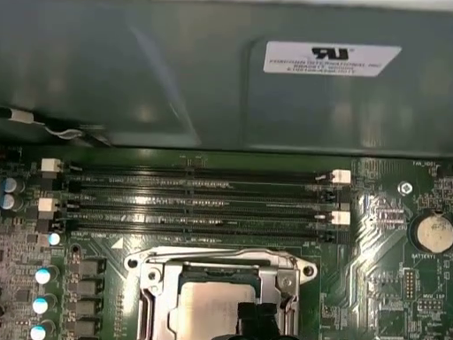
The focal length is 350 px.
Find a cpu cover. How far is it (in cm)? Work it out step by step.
Location: (155, 299)
Opposite edges: (139, 302), (301, 285)
Size in the image = √((301 − 139)² + (302 − 285)²) = 163 px
Physical size ≈ 8.5 cm
Distance = focal length × physical size ÷ size in the image = 350 × 8.5 ÷ 163 = 18.3 cm
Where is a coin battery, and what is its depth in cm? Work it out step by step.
Location: (435, 229)
Opposite edges: (421, 219), (449, 247)
Size in the image = √((449 − 421)² + (247 − 219)²) = 40 px
Physical size ≈ 2.1 cm
Distance = focal length × physical size ÷ size in the image = 350 × 2.1 ÷ 40 = 18.4 cm
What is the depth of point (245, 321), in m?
0.137
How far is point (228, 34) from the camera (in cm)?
7.6
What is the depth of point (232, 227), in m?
0.188
